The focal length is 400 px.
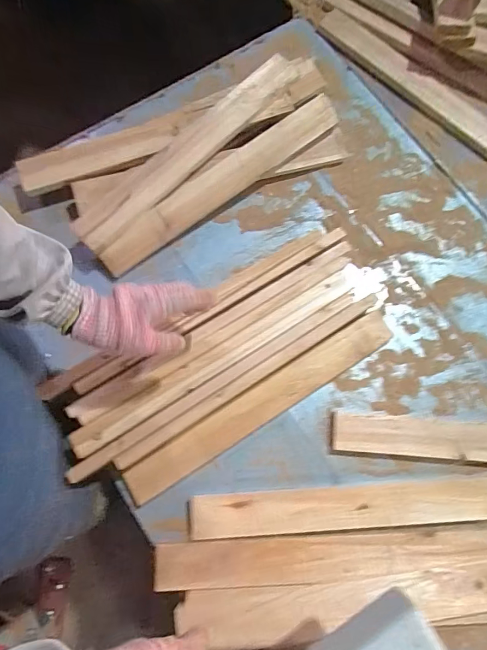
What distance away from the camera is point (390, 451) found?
0.628 m

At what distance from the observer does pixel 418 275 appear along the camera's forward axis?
0.712 metres

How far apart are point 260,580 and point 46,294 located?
490mm

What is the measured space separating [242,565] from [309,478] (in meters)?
0.159

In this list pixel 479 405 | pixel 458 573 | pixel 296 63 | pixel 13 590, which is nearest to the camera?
pixel 458 573

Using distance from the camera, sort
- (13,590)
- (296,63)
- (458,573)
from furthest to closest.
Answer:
1. (13,590)
2. (296,63)
3. (458,573)

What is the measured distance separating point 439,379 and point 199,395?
0.402m

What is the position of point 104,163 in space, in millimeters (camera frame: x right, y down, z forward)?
(-245, -286, 710)

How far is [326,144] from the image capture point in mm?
730

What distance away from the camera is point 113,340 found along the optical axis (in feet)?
1.560

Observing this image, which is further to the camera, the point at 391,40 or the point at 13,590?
the point at 13,590

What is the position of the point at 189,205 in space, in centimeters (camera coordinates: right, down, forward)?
(-9.4, -20.6, 69.5)

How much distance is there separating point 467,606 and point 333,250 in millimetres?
544

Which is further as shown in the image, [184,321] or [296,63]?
[296,63]

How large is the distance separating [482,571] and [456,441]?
17.8 cm

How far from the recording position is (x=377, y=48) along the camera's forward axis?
773 mm

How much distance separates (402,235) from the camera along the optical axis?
730 mm

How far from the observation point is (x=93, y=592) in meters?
1.216

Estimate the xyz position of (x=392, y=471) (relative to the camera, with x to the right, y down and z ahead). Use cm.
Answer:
(23.6, 23.2, 63.7)

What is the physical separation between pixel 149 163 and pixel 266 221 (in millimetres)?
228

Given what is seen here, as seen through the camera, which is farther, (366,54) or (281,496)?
(366,54)

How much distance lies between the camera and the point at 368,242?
2.372ft

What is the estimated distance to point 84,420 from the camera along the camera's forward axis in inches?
23.38
